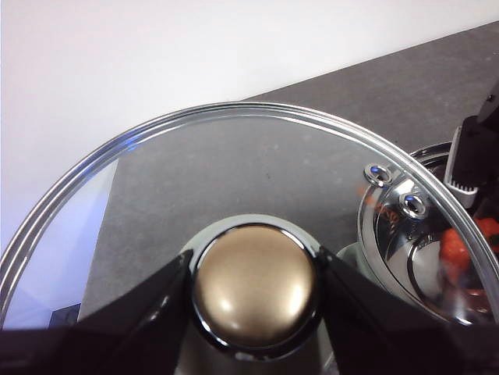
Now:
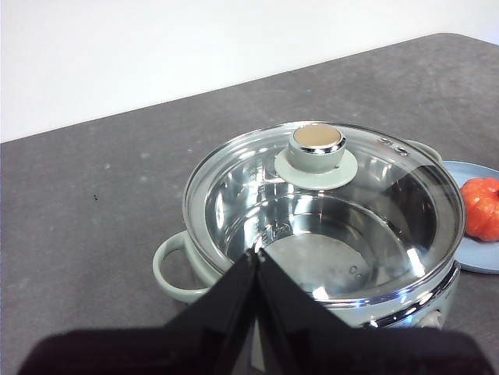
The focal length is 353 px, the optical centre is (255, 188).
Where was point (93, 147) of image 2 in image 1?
[263, 125]
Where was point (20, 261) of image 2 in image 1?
hidden
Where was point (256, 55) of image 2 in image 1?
[427, 16]
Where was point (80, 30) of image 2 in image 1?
[256, 17]
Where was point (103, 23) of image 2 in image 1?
[275, 8]
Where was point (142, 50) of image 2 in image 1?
[308, 28]
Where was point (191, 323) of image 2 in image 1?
on the gripper
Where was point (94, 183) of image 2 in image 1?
[266, 162]
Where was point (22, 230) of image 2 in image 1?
[217, 200]
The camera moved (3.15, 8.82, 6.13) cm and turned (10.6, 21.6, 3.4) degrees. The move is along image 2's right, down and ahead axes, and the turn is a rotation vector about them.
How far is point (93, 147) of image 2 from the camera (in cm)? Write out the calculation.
In image 1: (263, 125)
Lens distortion: small
Corrected for the turn = (263, 125) rotated by (-10.6, -21.6, -3.4) degrees = (123, 194)
Disparity in y = 194 - 147 = 47 px
Pixels from centre = 194 - 188 = 6 px
Depth = (focal length * move down - pixels from centre * move ahead) / disparity = (353 * 8.82 - 6 * 6.13) / 47 = (3113.46 - 36.78) / 47 = 3076.68 / 47 = 65.5 cm
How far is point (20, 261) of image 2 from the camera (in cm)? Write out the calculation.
In image 1: hidden, so can't triangulate
Depth ≈ 45.6 cm
